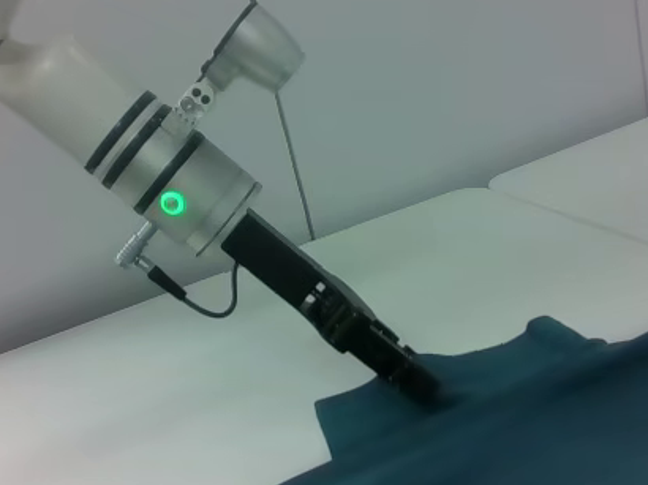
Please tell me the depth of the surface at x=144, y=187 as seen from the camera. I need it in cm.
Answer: roughly 53.8cm
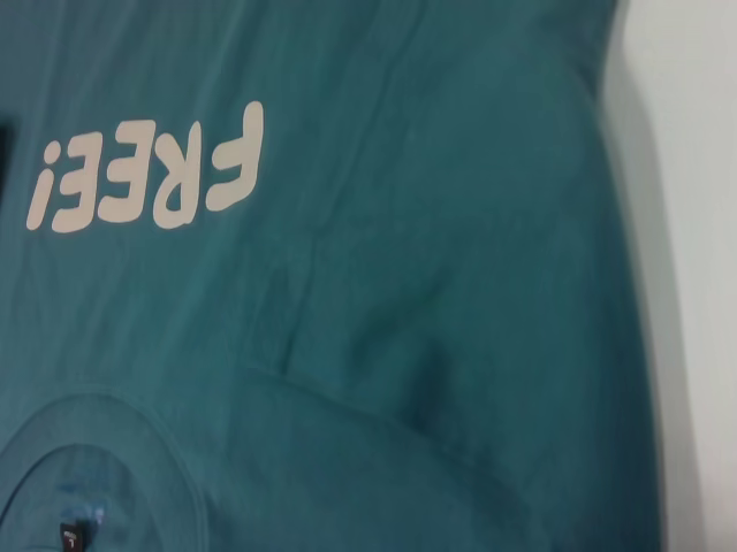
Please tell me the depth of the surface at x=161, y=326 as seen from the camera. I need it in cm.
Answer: roughly 32.2cm
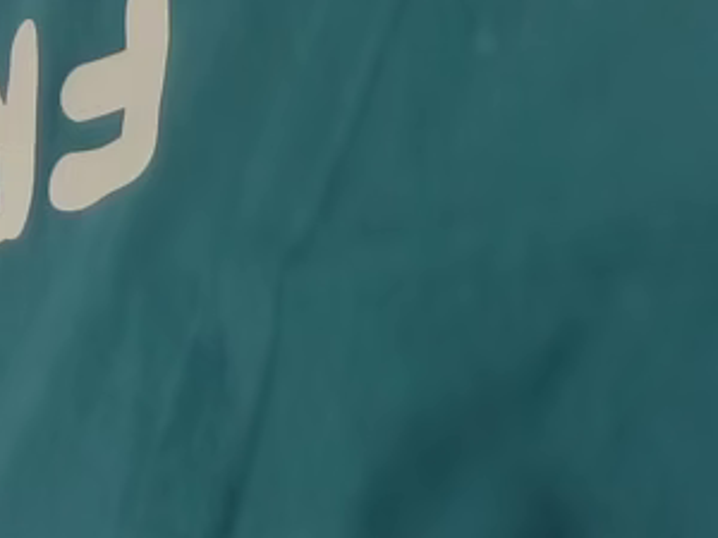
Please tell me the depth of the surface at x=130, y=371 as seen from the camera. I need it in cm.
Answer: roughly 28.7cm
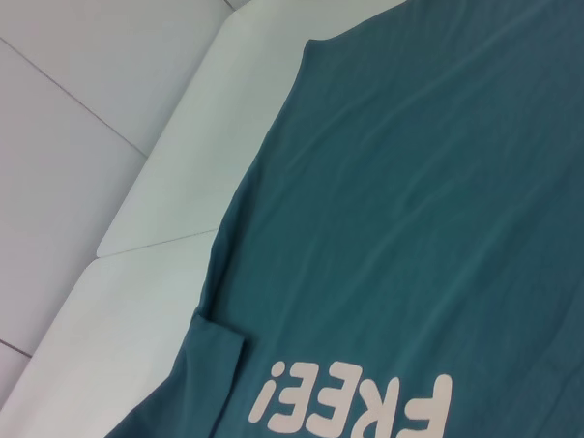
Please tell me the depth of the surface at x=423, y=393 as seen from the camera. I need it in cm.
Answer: roughly 36.3cm
